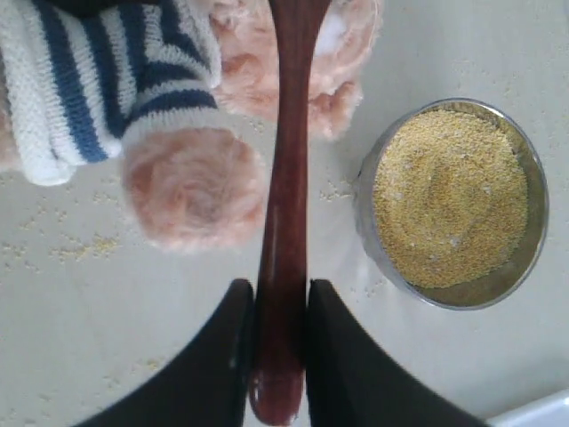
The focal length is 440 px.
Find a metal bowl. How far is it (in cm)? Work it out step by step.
Pixel: (481, 293)
Opposite edges: (452, 99), (452, 308)
Span in pixels = 308 − 99 = 209 px
Actual span ≈ 13.6 cm
Distance = focal length × actual span ÷ span in pixels = 440 × 13.6 ÷ 209 = 28.6 cm
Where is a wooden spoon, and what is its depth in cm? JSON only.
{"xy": [277, 374], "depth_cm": 10.1}
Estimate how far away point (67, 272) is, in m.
0.269
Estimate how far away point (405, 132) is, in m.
0.294
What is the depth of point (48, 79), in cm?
15.5
